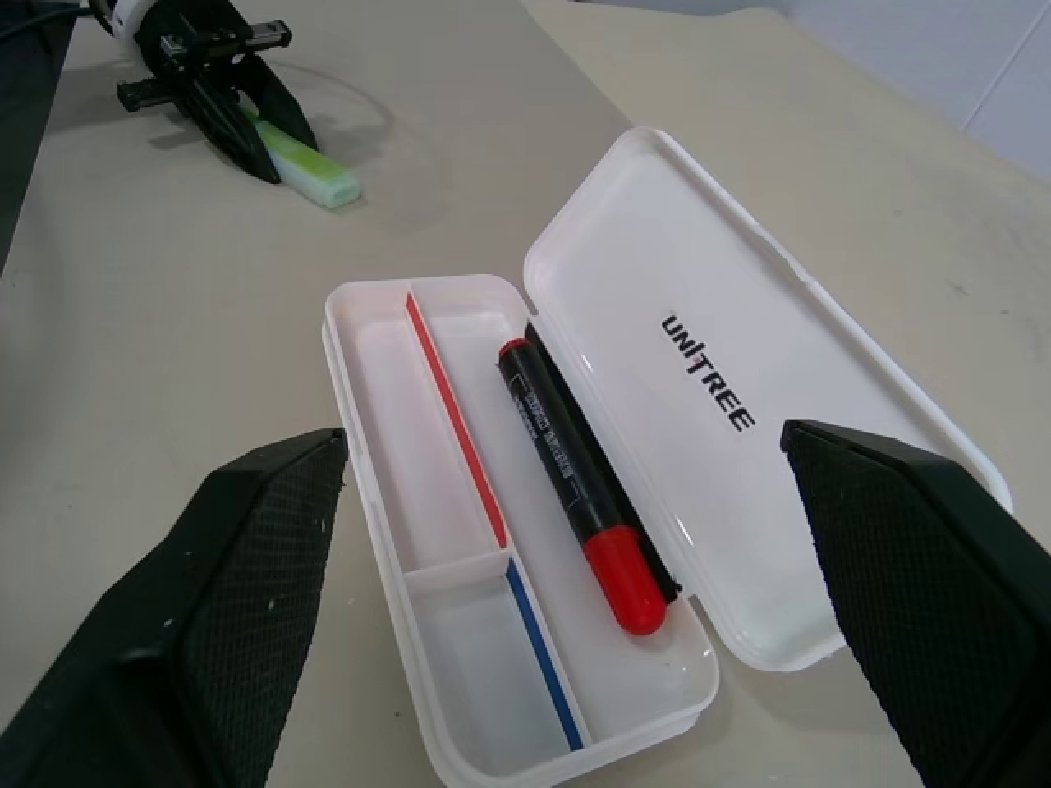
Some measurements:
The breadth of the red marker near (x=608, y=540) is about 16 millimeters.
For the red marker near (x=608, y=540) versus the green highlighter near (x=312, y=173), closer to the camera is the red marker.
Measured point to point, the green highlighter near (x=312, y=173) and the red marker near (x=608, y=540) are 248 millimeters apart.
